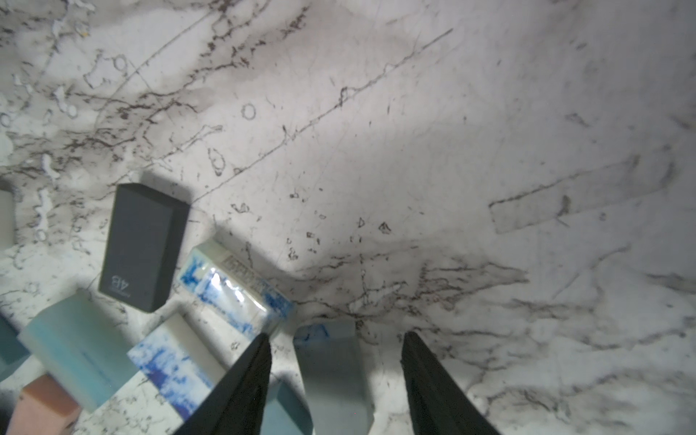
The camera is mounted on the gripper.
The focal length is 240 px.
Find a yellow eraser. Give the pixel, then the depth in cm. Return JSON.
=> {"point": null, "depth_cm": null}
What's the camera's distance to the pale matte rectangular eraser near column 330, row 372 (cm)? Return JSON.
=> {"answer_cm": 9.8}
